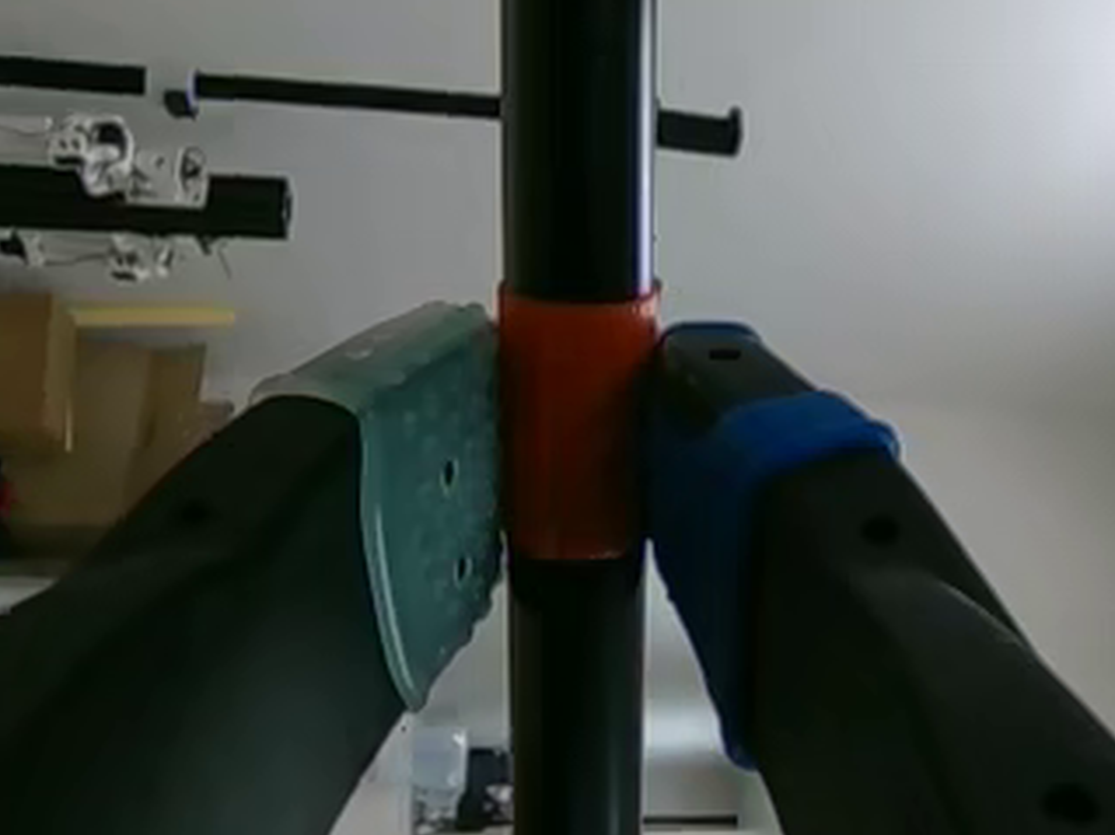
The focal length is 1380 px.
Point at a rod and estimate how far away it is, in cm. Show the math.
Location: (574, 22)
Edge pixels: (501, 335), (651, 335)
Span in the image = 651 - 501 = 150 px
True span: about 1.3 cm
Distance = focal length * true span / span in the image = 1380 * 1.3 / 150 = 12.0 cm
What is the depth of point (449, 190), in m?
2.05
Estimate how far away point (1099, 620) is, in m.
2.52
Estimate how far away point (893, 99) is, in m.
1.84
